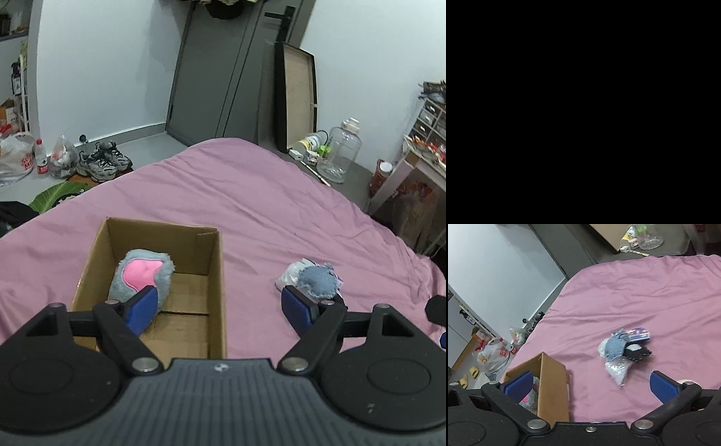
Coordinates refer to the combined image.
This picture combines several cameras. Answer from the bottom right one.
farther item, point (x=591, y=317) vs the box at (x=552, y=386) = point (x=591, y=317)
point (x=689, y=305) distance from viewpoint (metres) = 0.356
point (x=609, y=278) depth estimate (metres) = 0.606
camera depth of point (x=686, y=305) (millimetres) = 361
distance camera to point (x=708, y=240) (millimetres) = 679
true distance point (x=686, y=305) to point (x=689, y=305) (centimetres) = 0.7
